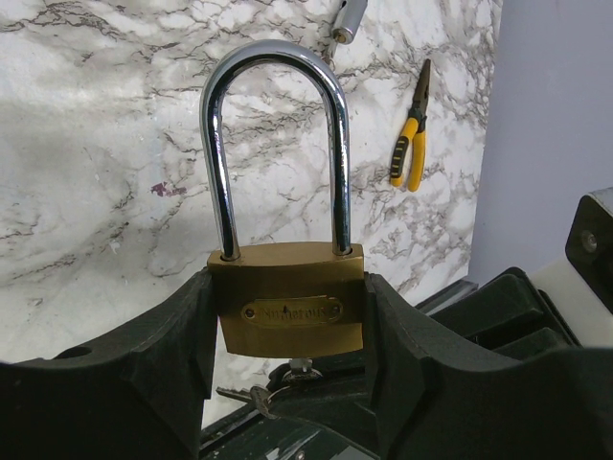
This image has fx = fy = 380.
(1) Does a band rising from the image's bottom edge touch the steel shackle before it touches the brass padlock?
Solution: no
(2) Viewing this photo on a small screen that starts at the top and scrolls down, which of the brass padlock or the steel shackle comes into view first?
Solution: the steel shackle
